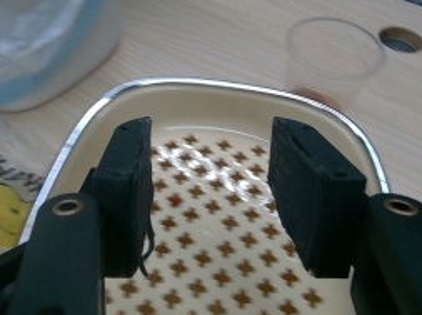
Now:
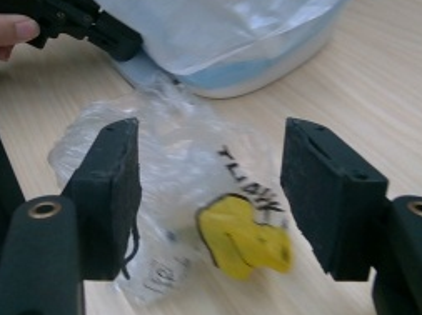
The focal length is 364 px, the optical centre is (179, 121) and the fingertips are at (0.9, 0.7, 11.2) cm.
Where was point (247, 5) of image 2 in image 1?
out of view
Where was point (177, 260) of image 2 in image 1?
out of view
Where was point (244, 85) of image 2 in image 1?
[33, 97]
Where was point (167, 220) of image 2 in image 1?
out of view
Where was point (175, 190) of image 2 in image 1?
out of view
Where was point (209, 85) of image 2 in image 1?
[0, 101]
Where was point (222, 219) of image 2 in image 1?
out of view
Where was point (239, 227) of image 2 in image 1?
out of view
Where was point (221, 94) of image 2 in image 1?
[18, 106]
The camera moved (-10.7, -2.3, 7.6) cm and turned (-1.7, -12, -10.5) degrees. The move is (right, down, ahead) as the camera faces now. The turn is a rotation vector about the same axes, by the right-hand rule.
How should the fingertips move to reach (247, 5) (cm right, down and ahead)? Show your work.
Same point in image 1: out of view, so can't triangulate
Estimated depth ≈ 21.1 cm
Right of the camera = (x − centre x) × depth / focal length = (247 − 179) × 21.1 / 364 = 3.9 cm
Down from the camera = (y − centre y) × depth / focal length = (5 − 121) × 21.1 / 364 = -6.7 cm
From the fingertips = (right, down, depth) − fingertips = (3.9, -6.7, 21.1) − (0.9, 0.7, 11.2) = (3.0, -7.4, 9.9) cm
Is that point where the fingertips would close? no
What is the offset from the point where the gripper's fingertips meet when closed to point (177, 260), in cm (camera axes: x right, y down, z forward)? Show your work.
Same point in image 1: out of view, so can't triangulate
Estimated depth ≈ 18.9 cm
Right of the camera = (x − centre x) × depth / focal length = (177 − 179) × 18.9 / 364 = -0.1 cm
Down from the camera = (y − centre y) × depth / focal length = (260 − 121) × 18.9 / 364 = 7.2 cm
From the fingertips = (right, down, depth) − fingertips = (-0.1, 7.2, 18.9) − (0.9, 0.7, 11.2) = (-1.0, 6.5, 7.7) cm
Is that point where the fingertips would close? no
